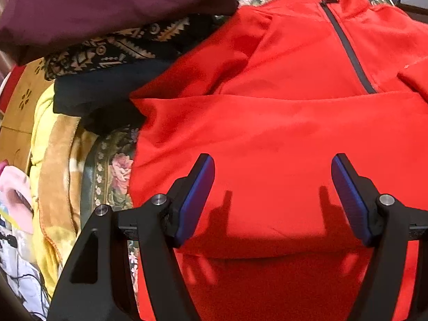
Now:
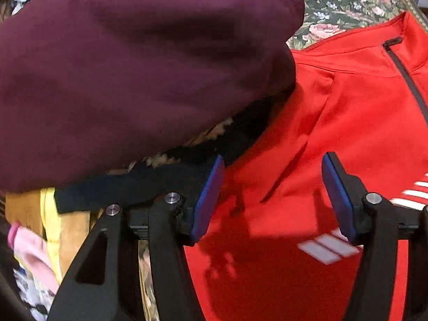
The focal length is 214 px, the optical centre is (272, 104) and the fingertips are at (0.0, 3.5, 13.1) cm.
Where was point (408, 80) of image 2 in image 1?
[335, 24]
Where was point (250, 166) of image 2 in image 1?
[192, 57]
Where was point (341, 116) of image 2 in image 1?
[275, 45]
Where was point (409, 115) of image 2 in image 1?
[332, 47]
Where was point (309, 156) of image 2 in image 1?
[247, 70]
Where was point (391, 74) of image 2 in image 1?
[320, 19]
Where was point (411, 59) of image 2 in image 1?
[343, 12]
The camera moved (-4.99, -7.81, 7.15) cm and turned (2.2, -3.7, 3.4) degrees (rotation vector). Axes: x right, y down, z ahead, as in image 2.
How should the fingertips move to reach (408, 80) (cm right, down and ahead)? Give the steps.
Same point in image 1: (335, 24)
Lens distortion: too large to triangulate
Depth by eye ≈ 20.0 cm
Right of the camera ≈ 14.9 cm
Down from the camera ≈ -2.6 cm
From the fingertips = (right, down, depth) − fingertips = (14.9, -2.6, 20.0) − (0.0, 3.5, 13.1) = (14.9, -6.1, 6.9) cm
If I closed now, would that point be between the fingertips? no
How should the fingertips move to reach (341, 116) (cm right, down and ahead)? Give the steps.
Same point in image 1: (275, 45)
Lens distortion: small
With the camera's turn undone = (275, 45) rotated by (-2.2, 3.7, -3.4) degrees = (286, 53)
Parallax in y = 53 − 116 = -63 px
Pixels from centre = 53 − 104 = -51 px
Depth = (focal length × move down − pixels from centre × move ahead) ÷ parallax = (214 × (-7.81) − (-51) × 7.15) ÷ (-63) = (-1671.34 − (-364.65)) ÷ (-63) = -1306.69 ÷ (-63) = 20.7 cm
Right of the camera ≈ 6.9 cm
Down from the camera ≈ 1.2 cm
From the fingertips = (right, down, depth) − fingertips = (6.9, 1.2, 20.7) − (0.0, 3.5, 13.1) = (6.9, -2.3, 7.6) cm
If I closed now, would that point be between the fingertips? no
